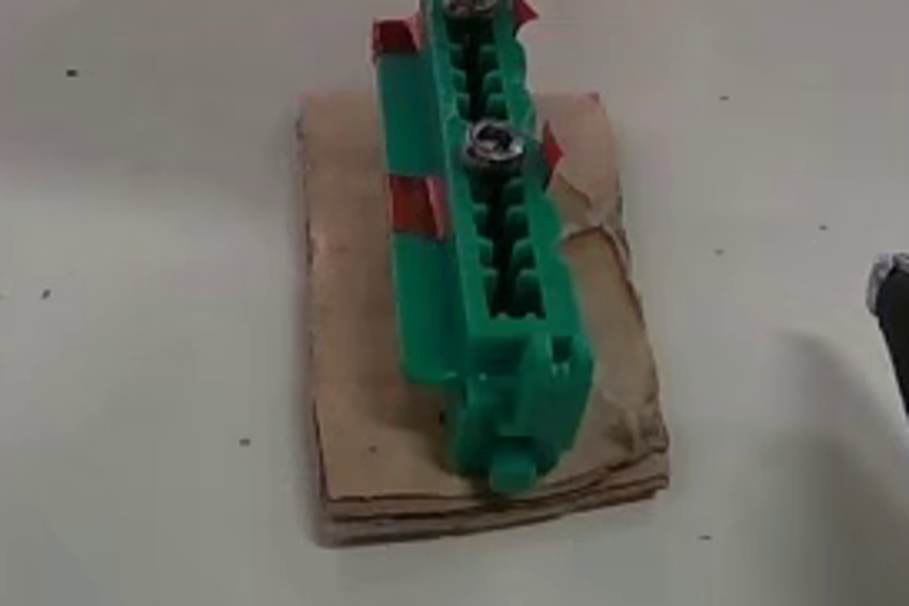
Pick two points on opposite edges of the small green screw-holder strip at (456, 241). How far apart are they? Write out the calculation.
True size ≈ 1.4 cm
Endpoints: (390, 250), (558, 229)
Size in the image = √((558 - 390)² + (250 - 229)²) = 169 px
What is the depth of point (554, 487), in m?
0.097
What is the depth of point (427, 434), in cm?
10.2
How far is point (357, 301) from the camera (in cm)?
11.1
